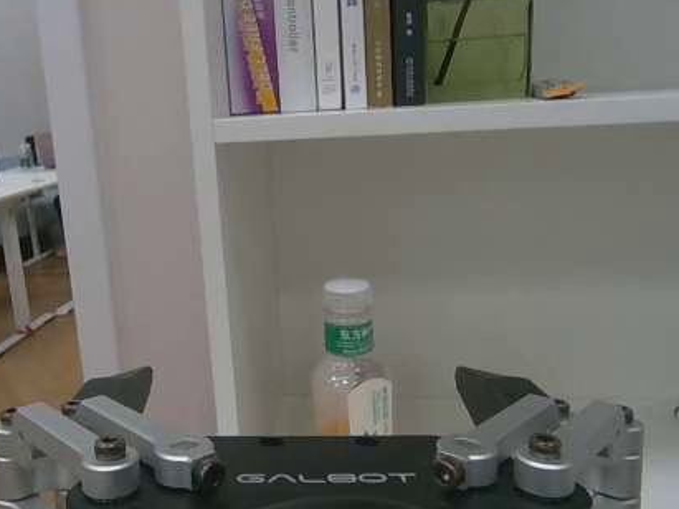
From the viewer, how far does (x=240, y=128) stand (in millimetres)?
490

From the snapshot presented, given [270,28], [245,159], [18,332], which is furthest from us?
[18,332]

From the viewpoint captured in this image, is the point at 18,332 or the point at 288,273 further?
the point at 18,332

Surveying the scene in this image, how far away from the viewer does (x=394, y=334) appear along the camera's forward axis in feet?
2.546

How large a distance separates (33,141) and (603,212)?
4.371 meters

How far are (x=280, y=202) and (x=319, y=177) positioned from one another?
5.4cm

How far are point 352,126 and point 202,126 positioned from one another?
114 mm

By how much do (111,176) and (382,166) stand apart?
1.060 feet

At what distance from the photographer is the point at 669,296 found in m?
0.744

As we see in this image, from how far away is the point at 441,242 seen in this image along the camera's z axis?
745 mm

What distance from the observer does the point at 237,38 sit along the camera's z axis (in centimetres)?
52.7

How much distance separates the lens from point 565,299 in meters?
0.752

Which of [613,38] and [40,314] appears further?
[40,314]

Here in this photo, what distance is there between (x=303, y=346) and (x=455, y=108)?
0.398 meters

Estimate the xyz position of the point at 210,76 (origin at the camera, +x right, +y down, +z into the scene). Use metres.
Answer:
(-0.099, -0.136, 0.485)

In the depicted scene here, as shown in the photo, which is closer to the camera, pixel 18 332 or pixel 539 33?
pixel 539 33

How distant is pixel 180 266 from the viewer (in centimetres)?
78.0

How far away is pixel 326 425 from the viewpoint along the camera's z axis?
55.9 centimetres

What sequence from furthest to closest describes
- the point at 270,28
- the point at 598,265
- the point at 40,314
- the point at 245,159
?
the point at 40,314 > the point at 598,265 > the point at 245,159 > the point at 270,28

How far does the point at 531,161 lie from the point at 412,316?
21.7 centimetres

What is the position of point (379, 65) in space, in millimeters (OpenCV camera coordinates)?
(31, -152, 520)

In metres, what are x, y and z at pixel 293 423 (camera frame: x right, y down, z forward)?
(-0.053, 0.189, 0.732)

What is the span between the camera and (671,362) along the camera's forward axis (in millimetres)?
763
